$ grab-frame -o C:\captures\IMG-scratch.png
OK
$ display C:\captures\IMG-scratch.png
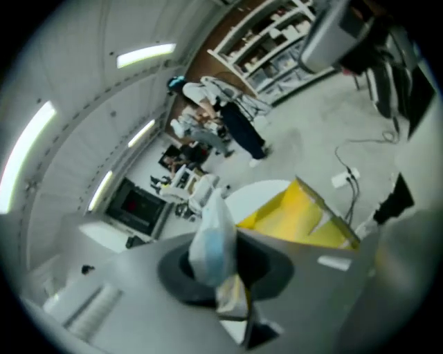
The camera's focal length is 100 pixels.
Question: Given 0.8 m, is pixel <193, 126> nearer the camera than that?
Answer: no

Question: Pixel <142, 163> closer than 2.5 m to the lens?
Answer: no

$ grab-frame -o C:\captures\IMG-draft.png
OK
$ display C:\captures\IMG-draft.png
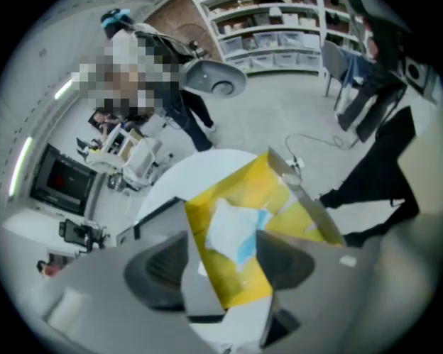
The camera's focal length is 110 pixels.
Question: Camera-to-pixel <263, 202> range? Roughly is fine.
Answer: 0.2 m

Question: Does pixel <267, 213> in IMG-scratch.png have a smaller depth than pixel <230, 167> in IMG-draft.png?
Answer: yes

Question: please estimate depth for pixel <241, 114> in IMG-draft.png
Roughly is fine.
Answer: 1.3 m

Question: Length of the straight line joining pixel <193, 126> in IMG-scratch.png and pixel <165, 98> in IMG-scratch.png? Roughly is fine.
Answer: 3.0 m

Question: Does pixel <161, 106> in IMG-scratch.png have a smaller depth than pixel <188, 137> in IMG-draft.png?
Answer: no

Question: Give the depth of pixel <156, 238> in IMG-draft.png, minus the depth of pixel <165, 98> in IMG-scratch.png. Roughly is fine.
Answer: -3.1 m

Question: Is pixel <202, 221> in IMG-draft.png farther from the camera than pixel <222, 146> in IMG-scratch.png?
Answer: no

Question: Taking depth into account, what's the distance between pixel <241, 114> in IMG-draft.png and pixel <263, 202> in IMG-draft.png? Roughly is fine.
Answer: 1.5 m

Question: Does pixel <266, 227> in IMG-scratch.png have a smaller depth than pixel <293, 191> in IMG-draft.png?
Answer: no

